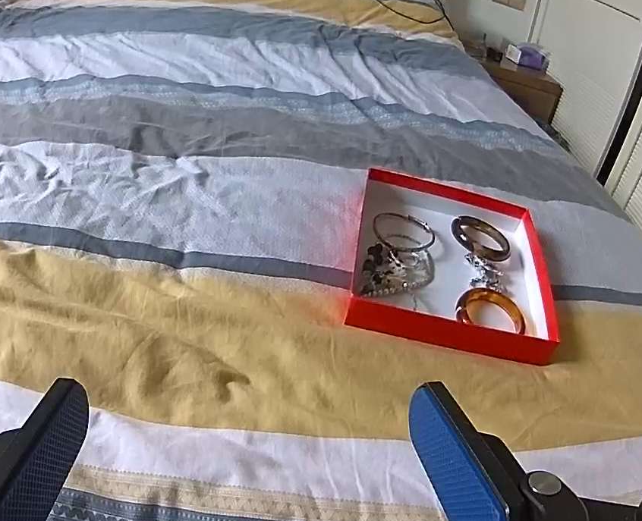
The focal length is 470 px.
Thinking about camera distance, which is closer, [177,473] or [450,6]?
[177,473]

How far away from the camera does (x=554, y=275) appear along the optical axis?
1.615 ft

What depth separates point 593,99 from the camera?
1.495 m

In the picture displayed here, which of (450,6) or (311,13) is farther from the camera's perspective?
(450,6)

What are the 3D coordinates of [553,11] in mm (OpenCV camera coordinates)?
(1088, -1090, 1702)

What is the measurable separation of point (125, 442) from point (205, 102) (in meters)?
0.558

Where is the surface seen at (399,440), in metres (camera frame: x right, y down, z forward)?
(0.060, 0.129, 0.320)

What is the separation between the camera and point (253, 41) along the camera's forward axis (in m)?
0.998

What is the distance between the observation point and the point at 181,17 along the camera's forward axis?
1.114 meters

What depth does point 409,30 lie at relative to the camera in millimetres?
1372

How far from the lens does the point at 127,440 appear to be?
10.69 inches

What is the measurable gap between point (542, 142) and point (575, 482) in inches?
26.75

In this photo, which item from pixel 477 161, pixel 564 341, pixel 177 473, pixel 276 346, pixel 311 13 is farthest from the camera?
pixel 311 13

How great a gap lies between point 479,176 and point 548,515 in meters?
0.618

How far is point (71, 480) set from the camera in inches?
9.48

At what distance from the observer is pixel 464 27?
6.211 ft

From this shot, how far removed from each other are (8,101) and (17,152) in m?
0.215

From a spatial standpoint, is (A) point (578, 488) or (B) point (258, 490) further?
(A) point (578, 488)

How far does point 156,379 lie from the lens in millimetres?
324

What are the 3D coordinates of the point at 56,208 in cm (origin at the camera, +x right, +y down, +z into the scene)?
(-27.9, -5.6, 43.9)

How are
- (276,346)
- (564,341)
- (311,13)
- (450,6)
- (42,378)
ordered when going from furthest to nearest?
(450,6), (311,13), (564,341), (276,346), (42,378)

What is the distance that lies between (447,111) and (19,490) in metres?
0.903

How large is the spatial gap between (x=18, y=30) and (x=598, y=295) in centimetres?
142.4
